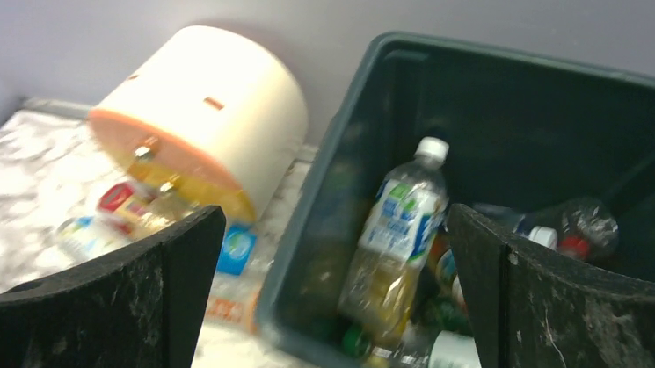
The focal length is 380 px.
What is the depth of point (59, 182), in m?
0.655
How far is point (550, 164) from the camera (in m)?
0.388
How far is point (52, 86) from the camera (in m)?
0.730
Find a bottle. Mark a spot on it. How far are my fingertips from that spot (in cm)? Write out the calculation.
Where the fingertips would meet: at (333, 211), depth ≈ 14.9 cm
Bottle: at (403, 220), depth ≈ 36.4 cm
Ahead = object depth - fingertip depth = 36.4 - 14.9 = 21.5 cm
Right of the fingertips ≈ 5.7 cm
Down from the fingertips ≈ 3.6 cm
Total distance = √(ahead² + right² + down²) = √(21.5² + 5.7² + 3.6²) = 22.5 cm
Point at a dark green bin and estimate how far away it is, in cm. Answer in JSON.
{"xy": [561, 130], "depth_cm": 35.0}
